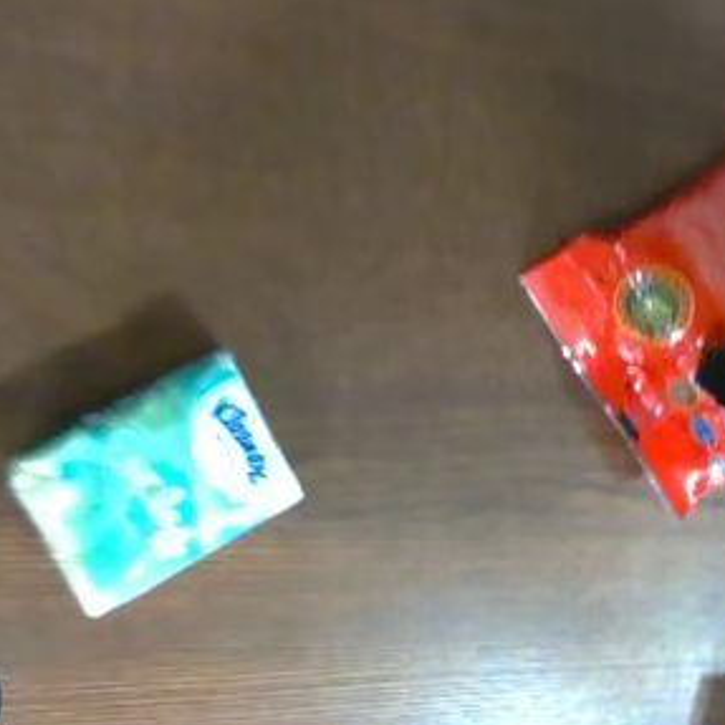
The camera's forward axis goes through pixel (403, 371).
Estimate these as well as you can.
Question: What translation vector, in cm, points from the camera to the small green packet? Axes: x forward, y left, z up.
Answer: (24.5, 7.0, -3.1)

